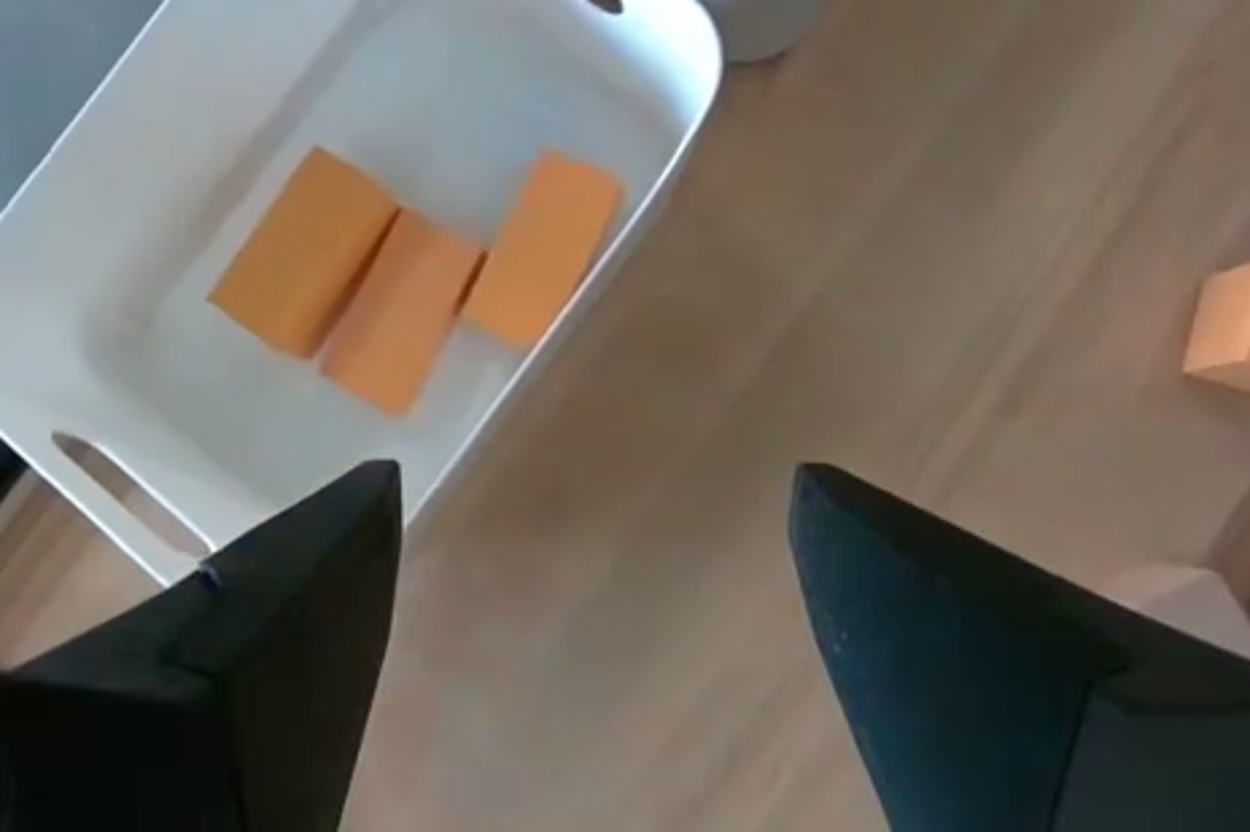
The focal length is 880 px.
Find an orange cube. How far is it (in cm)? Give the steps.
Pixel: (402, 310)
Opposite edges: (359, 397), (447, 230)
Apparent size = √((447 - 359)² + (397 - 230)²) = 189 px
Real size ≈ 6.0 cm
Distance = focal length · real size / apparent size = 880 · 6.0 / 189 = 27.9 cm
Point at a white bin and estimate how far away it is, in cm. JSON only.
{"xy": [367, 36], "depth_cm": 30.5}
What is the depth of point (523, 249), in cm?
27.2
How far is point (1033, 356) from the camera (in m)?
0.264
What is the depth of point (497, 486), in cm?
28.0
